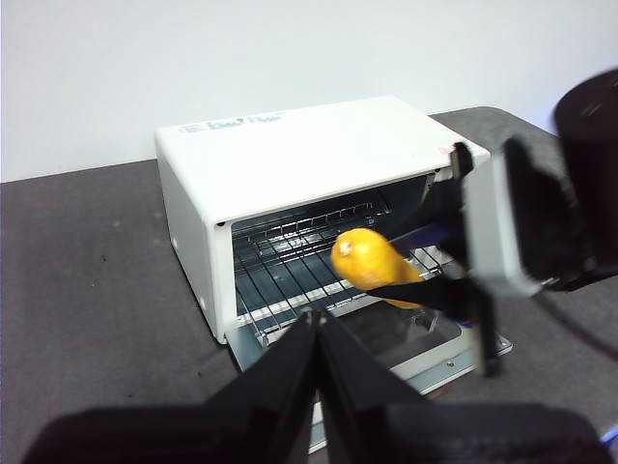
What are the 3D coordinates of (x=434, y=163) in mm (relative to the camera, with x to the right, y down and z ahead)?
(133, -78, 498)

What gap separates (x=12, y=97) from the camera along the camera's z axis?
702 millimetres

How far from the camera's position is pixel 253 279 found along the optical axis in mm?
575

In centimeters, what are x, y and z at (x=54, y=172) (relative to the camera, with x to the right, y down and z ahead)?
(-47.7, -10.9, 80.3)

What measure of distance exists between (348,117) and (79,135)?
50.4cm

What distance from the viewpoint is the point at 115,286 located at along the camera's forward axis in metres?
0.595

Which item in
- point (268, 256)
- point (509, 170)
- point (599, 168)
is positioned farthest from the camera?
point (268, 256)

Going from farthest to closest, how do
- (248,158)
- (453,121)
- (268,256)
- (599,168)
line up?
1. (453,121)
2. (268,256)
3. (248,158)
4. (599,168)

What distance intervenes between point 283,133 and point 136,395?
1.112 feet

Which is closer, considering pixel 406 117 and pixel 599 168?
pixel 599 168

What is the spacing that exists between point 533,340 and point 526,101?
0.972m

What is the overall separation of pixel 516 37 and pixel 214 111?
807 millimetres

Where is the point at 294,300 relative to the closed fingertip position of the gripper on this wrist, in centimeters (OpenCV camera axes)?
(-2.8, 5.2, 40.4)

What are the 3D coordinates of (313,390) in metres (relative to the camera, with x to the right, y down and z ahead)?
(-0.001, 0.040, 0.112)

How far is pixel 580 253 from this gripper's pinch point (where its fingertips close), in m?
0.181

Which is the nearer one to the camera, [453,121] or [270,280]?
[270,280]

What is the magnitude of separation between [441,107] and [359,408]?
1.192 m

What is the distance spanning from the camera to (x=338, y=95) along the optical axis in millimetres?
985

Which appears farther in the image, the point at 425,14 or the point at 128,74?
the point at 425,14

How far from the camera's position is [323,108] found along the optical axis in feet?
1.999

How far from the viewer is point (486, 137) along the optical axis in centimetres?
104.9

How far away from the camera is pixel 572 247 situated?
23.6 cm

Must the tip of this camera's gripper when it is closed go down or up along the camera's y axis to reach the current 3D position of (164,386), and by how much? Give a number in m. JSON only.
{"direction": "down", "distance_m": 0.139}

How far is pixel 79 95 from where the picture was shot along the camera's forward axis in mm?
746

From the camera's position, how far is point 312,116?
1.920 feet

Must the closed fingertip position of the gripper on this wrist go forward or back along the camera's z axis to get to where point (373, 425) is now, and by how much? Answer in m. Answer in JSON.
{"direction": "back", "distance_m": 0.064}

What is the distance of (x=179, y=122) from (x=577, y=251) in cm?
77.3
